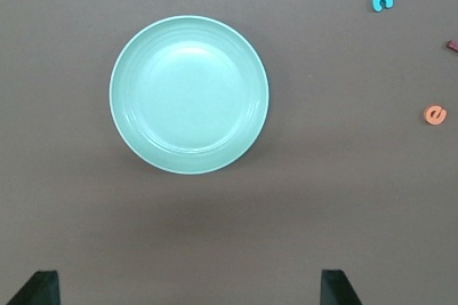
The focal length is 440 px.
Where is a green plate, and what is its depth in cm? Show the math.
Location: (189, 87)
Opposite edges: (110, 95), (267, 95)
Size in pixels = 267 - 110 = 157 px
Real size ≈ 19.5 cm
Depth = focal length · real size / size in pixels = 440 · 19.5 / 157 = 54.6 cm
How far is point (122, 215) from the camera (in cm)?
59.5
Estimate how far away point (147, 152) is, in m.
0.56
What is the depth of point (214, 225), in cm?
59.9
